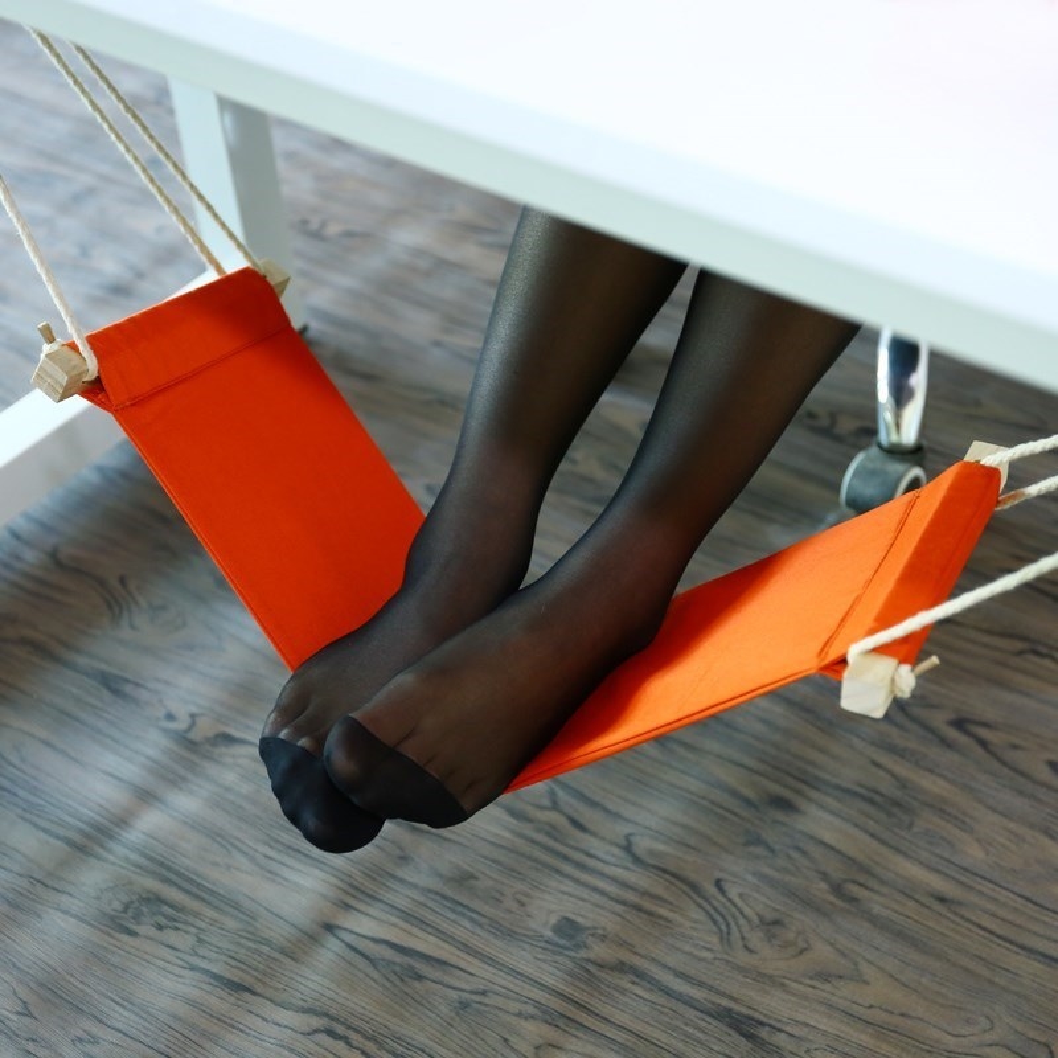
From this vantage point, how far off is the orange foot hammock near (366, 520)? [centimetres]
122.1 centimetres
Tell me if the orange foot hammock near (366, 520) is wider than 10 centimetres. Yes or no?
yes
